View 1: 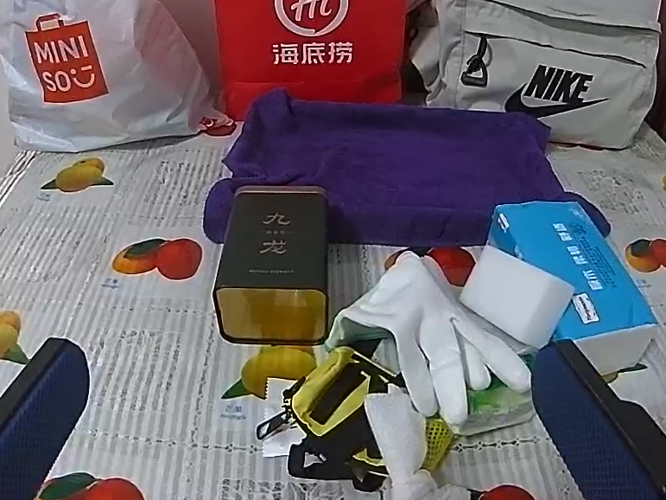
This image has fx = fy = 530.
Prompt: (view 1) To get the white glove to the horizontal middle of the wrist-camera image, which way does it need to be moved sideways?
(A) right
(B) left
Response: B

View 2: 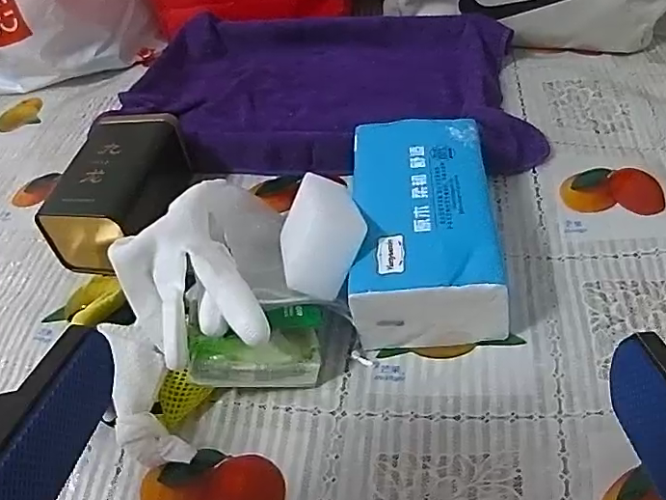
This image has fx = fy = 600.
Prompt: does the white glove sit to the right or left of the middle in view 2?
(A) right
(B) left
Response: B

